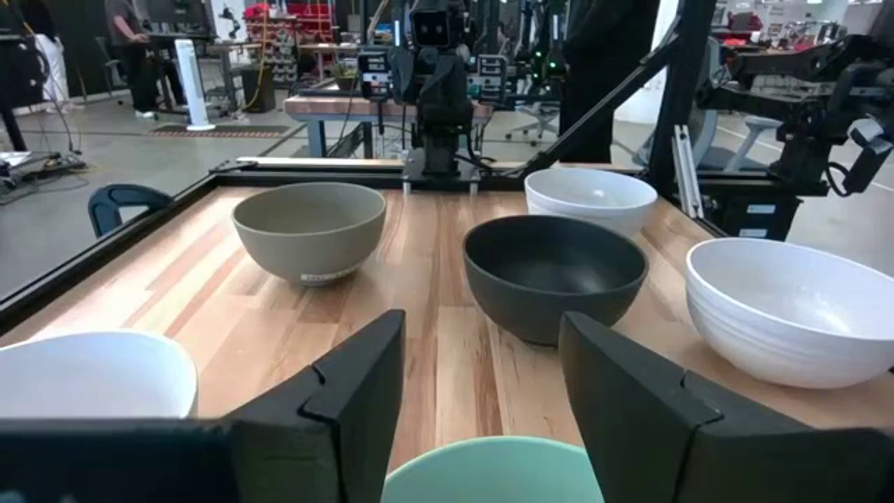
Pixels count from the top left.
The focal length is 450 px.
Would moving the gripper 0.05 m in its pointing direction leave it still before the white bowl at pixel 91,375? -> yep
For alignment with the white bowl at pixel 91,375, how should the TCP move sideways and vertically in the tool frame? Round it. -> 0.22 m left / 0.10 m down
